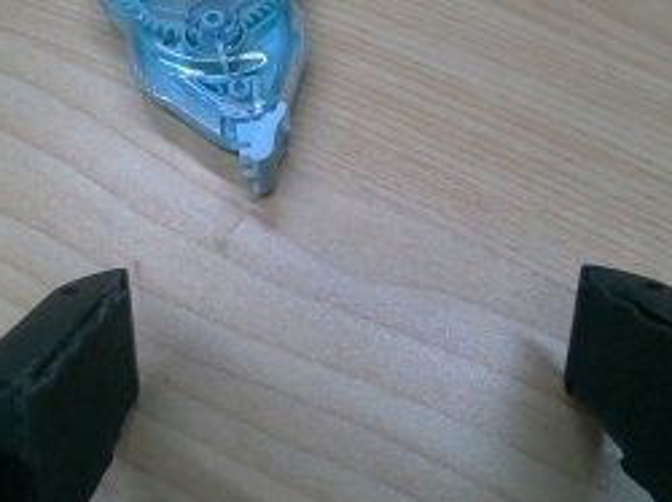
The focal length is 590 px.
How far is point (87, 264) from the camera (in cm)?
11.6
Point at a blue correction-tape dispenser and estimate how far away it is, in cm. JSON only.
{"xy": [202, 38], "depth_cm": 13.0}
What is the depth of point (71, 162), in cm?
12.8
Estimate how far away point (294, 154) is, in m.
0.129
